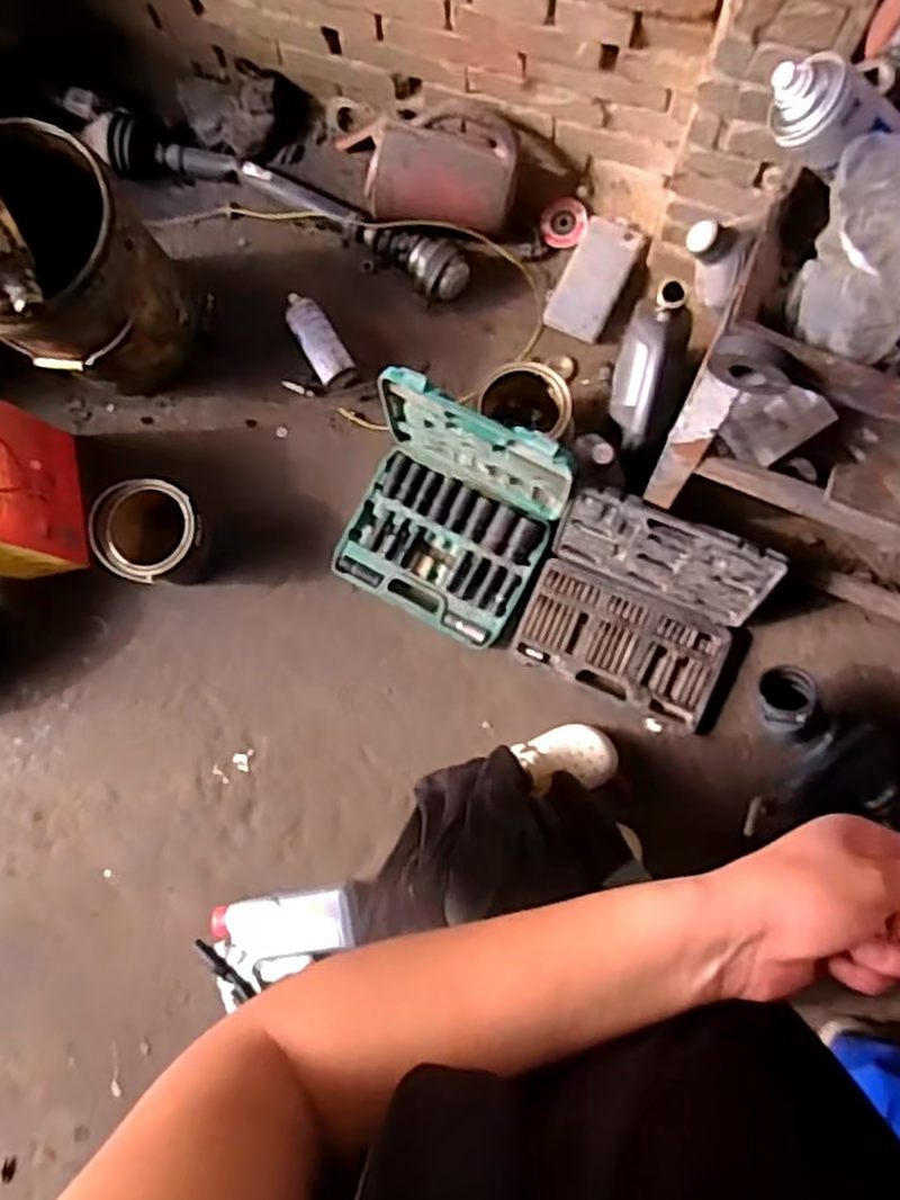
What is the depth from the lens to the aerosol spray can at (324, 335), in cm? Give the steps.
Edges: (291, 293), (344, 387)
Actual size across the line of sight ~ 19.7 cm
Size in the image = sqrt((344 - 291)**2 + (387 - 293)**2) = 108 px
Focal length ~ 800 px
Distance from the camera = focal length * actual size / size in the image = 800 * 19.7 / 108 = 145.9 cm
